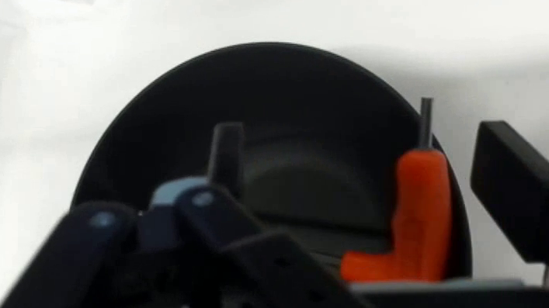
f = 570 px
(1) Locate the bowl and estimate the distance from the camera (centimeters).
Solution: 271,77, 28.4 cm
